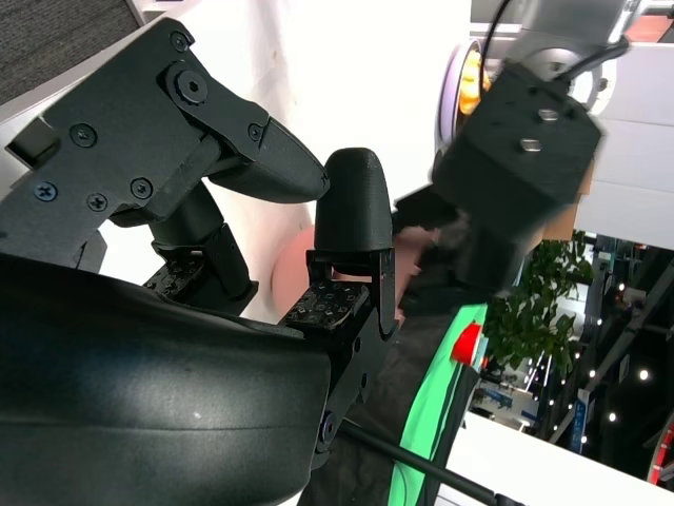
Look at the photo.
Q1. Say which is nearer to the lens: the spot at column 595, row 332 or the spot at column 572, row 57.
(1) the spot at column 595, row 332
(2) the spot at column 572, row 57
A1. 2

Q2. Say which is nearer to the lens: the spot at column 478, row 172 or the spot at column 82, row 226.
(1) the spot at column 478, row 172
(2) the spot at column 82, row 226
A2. 2

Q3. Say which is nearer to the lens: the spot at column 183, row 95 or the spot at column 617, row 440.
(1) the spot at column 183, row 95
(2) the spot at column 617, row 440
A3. 1

